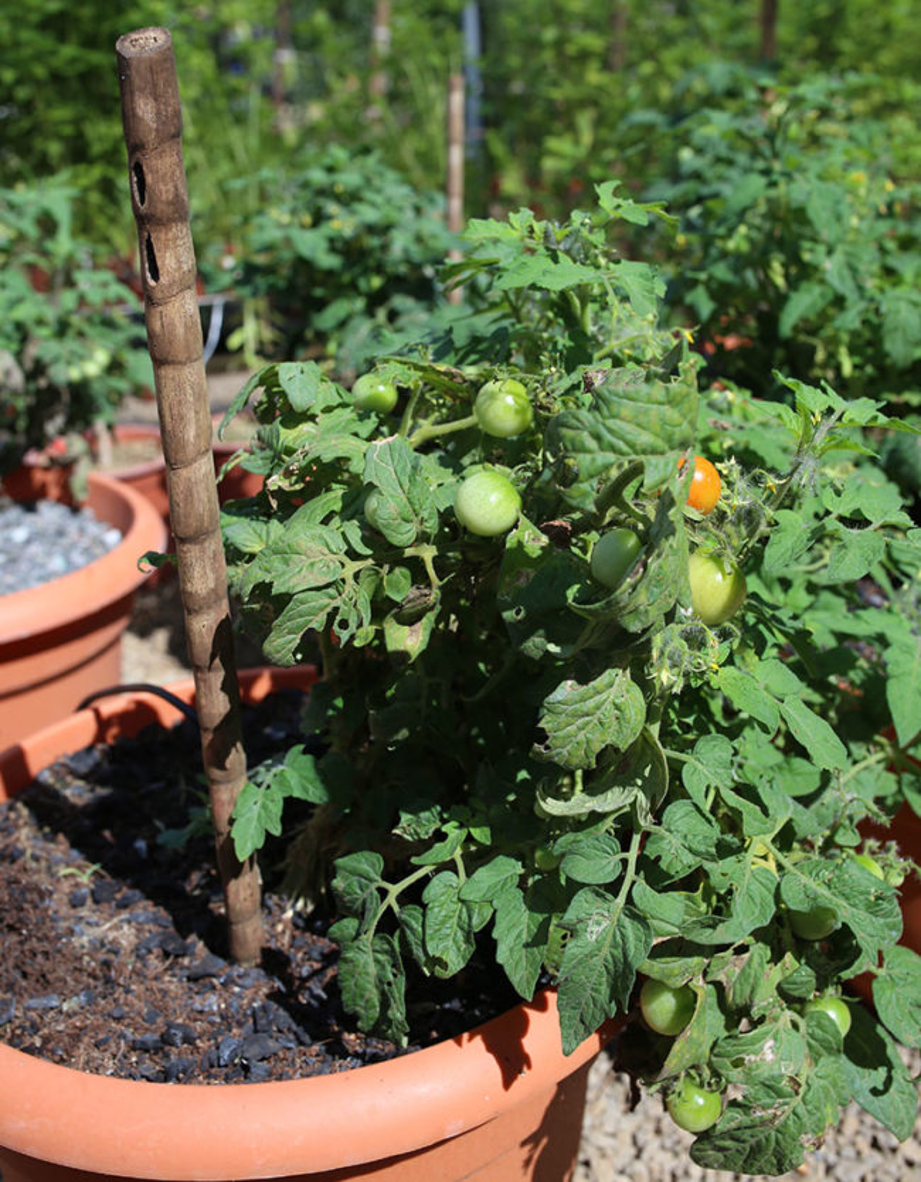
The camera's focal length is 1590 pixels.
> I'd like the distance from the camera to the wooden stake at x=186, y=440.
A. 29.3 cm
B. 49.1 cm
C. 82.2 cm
C
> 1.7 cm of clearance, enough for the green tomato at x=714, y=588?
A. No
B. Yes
A
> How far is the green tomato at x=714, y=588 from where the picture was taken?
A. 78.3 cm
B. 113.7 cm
A
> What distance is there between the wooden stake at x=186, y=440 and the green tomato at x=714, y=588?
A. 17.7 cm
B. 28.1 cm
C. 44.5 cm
B
